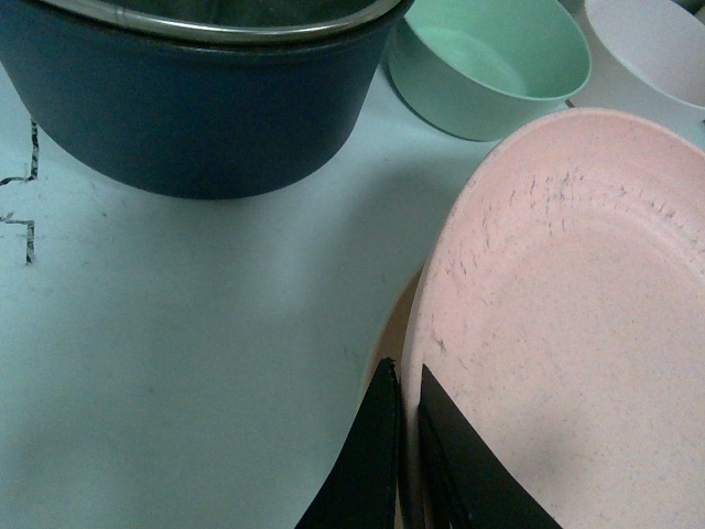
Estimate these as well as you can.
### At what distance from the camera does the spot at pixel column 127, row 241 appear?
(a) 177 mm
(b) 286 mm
a

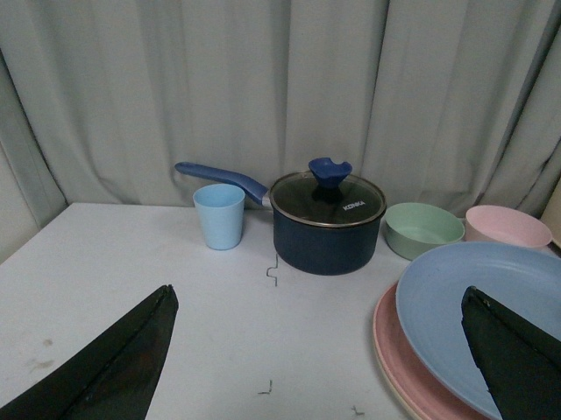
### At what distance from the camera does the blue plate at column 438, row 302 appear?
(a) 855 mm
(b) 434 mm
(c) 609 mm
b

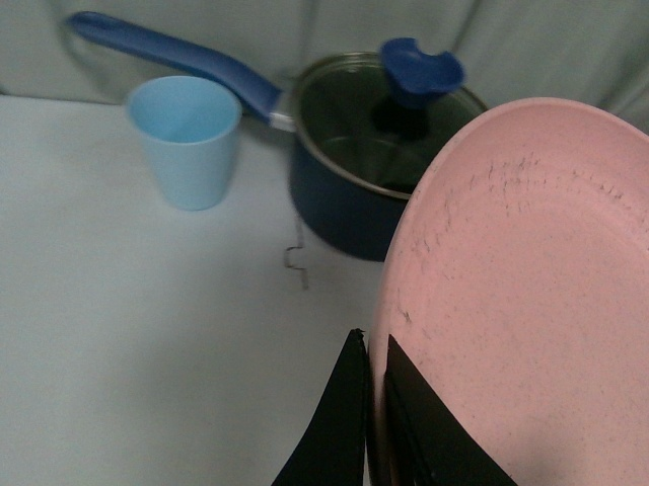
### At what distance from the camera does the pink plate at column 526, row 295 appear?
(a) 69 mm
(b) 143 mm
b

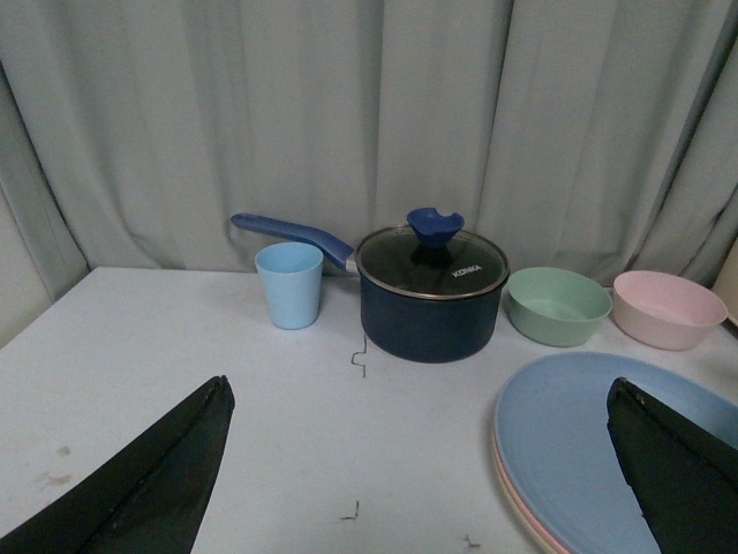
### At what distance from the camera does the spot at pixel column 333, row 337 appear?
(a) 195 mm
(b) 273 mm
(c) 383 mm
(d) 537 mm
d

